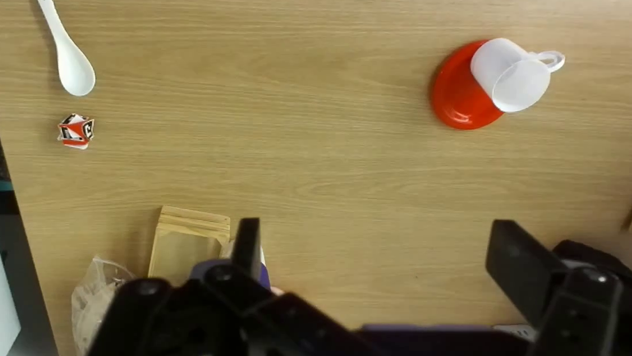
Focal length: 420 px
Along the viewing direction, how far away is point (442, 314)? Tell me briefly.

Around 0.908 m.

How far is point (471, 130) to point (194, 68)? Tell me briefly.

Roughly 0.439 m.

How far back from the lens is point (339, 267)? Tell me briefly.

Estimated at 0.795 m.

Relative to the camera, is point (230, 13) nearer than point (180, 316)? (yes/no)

No.

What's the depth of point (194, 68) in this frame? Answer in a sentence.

It's 0.578 m away.

